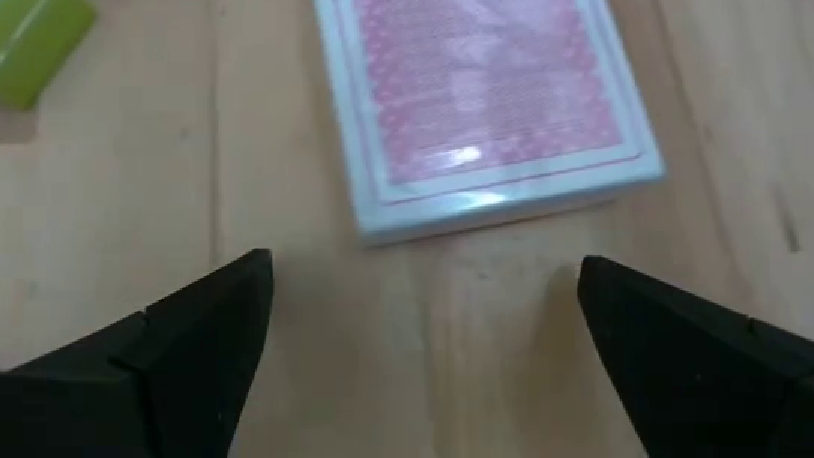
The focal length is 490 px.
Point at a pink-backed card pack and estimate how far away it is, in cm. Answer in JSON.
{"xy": [494, 125], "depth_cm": 10.0}
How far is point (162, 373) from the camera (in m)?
0.063
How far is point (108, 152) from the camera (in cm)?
11.6
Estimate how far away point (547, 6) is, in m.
0.106
